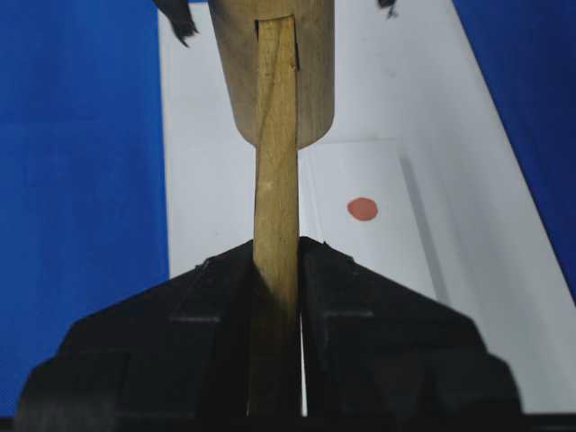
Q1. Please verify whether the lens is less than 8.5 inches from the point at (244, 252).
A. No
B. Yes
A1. B.

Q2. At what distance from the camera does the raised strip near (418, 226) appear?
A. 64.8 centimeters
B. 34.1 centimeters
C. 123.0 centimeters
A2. B.

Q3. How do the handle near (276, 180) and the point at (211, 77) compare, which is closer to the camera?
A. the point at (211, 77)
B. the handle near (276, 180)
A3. B.

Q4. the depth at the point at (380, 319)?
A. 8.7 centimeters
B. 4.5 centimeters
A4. A.

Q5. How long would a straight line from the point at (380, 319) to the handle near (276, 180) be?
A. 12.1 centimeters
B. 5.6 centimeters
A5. B.

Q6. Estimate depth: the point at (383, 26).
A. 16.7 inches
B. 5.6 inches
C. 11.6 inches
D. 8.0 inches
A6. A.

